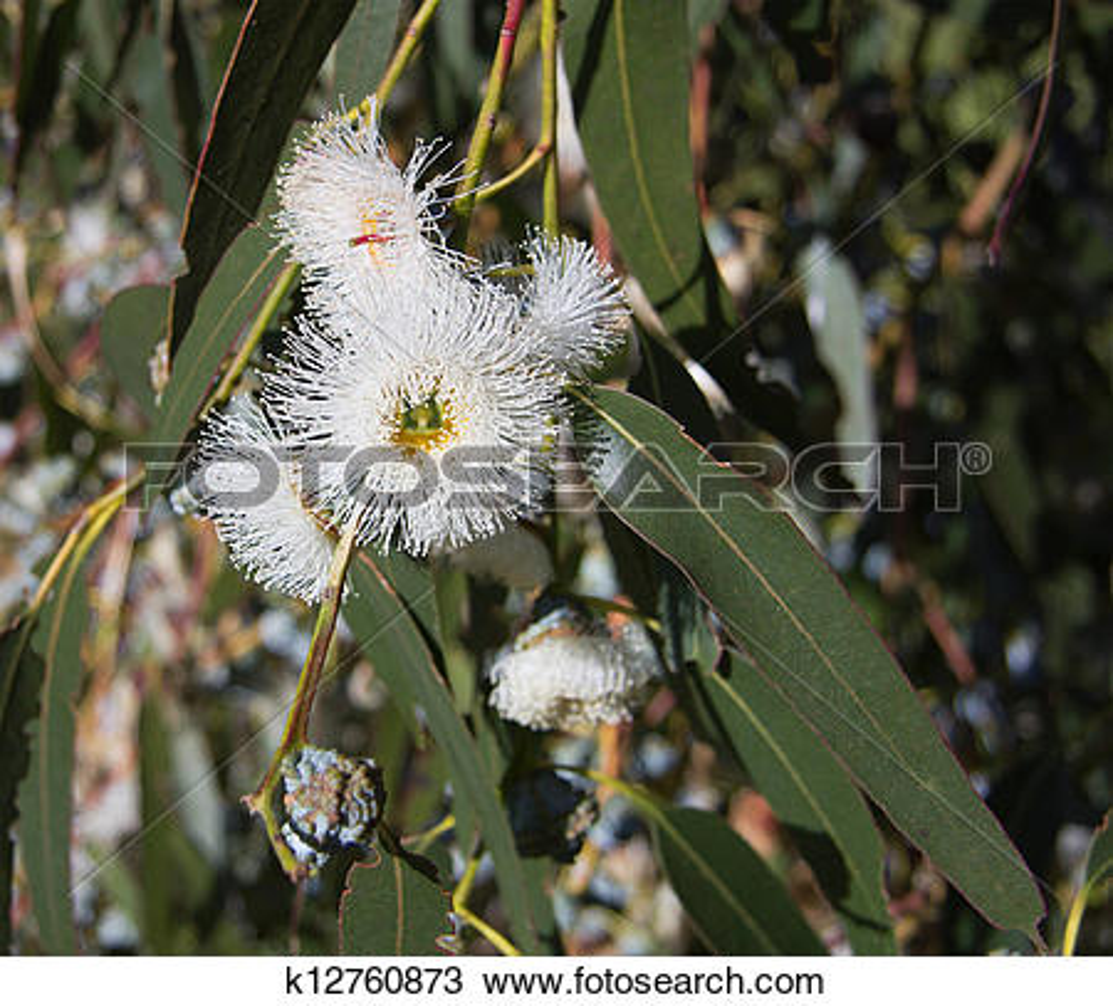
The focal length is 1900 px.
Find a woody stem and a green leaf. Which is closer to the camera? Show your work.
Woody stem: pixel (305, 700), depth ≈ 26.7 cm
Green leaf: pixel (805, 641), depth ≈ 30.0 cm
Compare the depths: 26.7 < 30.0
Closer to the camera: woody stem
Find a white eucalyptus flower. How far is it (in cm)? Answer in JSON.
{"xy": [421, 411], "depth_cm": 29.1}
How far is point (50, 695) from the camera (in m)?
0.392
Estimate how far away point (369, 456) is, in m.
0.285
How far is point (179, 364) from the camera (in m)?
0.319
